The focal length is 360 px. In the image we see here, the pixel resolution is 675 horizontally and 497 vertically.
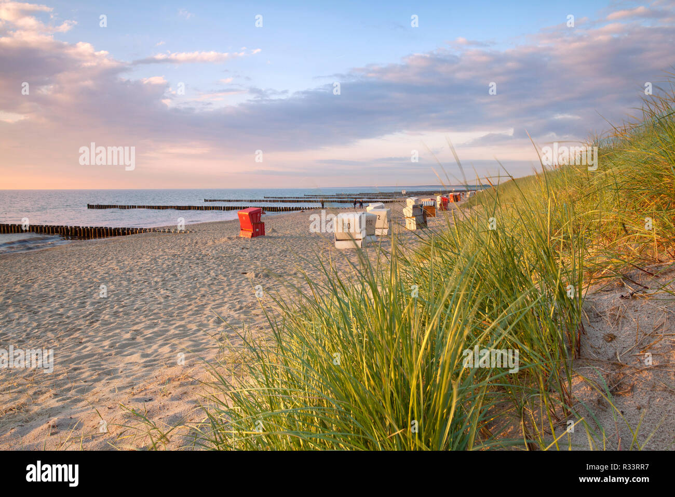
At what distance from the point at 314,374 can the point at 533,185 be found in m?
4.30

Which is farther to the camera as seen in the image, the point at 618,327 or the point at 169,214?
the point at 169,214

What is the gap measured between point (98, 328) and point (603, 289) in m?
6.78

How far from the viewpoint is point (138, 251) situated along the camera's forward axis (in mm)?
14023

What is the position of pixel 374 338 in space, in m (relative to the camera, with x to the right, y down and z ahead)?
(0.15, 0.36, 1.46)

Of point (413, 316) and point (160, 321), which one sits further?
point (160, 321)

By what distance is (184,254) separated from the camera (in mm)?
12438

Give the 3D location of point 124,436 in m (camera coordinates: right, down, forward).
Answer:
(-1.54, 1.36, 2.58)

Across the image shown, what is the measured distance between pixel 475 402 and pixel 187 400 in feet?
9.47

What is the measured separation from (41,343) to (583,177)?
773 cm

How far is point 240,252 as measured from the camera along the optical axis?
1202 centimetres

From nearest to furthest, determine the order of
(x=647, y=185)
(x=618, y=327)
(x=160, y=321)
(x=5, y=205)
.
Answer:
(x=618, y=327) → (x=647, y=185) → (x=160, y=321) → (x=5, y=205)

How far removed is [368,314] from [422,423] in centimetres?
50

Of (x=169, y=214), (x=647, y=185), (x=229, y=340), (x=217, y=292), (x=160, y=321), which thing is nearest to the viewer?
(x=647, y=185)

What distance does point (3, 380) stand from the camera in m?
4.23

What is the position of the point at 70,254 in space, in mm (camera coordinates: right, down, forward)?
(-10694, 260, 14367)

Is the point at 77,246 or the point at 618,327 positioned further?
the point at 77,246

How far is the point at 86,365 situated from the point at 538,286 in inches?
200

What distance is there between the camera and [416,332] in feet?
4.59

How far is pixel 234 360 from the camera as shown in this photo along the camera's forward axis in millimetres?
3443

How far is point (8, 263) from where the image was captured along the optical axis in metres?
13.1

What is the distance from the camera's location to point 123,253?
13.7 meters

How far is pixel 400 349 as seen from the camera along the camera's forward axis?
4.88 ft
